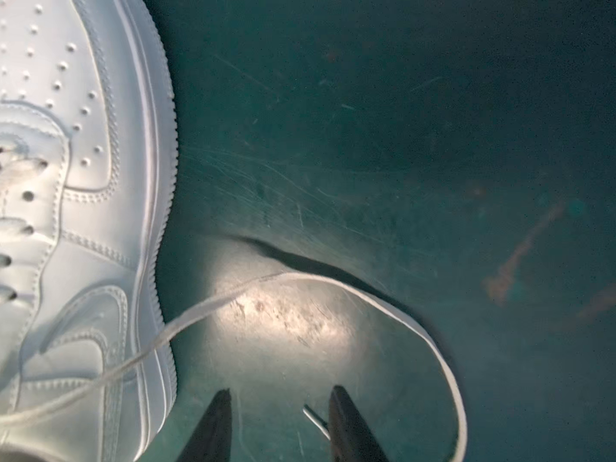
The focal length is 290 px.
approach-axis distance from the fingertips to the shoe at pixel 58,315	3.6 centimetres
the shoe at pixel 58,315 lateral side vs the fingertips	left
